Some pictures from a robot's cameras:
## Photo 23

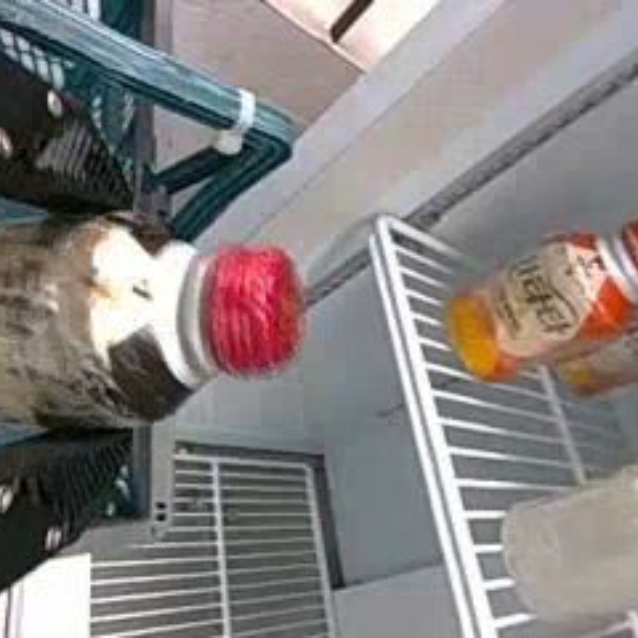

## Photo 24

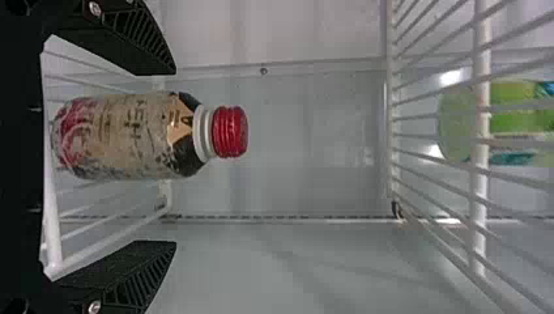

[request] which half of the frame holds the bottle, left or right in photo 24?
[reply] left
